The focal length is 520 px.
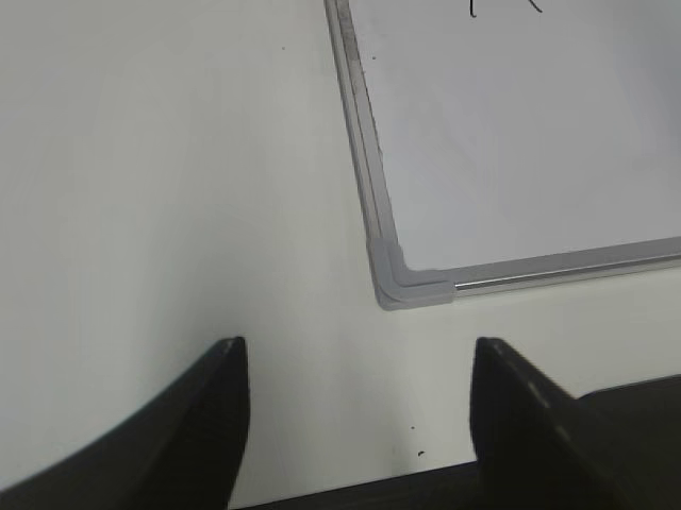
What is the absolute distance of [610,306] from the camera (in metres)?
0.334

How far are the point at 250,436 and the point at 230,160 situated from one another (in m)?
0.197

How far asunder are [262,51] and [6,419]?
0.324 meters

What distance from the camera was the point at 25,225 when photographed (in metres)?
0.379

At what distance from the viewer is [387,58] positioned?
42.6 cm

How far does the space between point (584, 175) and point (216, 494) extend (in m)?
0.347

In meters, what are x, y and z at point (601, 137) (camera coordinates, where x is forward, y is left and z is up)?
(0.384, -0.190, 0.073)

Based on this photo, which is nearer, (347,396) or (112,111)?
(347,396)

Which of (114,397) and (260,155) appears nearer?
(114,397)

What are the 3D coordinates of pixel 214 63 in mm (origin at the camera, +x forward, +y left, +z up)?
(439, 105, 146)

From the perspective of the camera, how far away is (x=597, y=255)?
0.345 m

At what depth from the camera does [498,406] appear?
10.1 cm

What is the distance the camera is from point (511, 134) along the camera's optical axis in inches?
15.31

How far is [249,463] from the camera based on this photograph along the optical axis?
0.304 meters

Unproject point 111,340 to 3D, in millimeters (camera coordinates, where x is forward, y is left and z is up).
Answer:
(340, 148, -66)

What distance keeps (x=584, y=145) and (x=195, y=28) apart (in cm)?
33.2

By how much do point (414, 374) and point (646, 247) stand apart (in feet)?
0.575

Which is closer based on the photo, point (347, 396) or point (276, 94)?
point (347, 396)

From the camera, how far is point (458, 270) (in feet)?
1.129

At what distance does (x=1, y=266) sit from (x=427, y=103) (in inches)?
12.92

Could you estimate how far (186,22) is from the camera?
46.0 cm
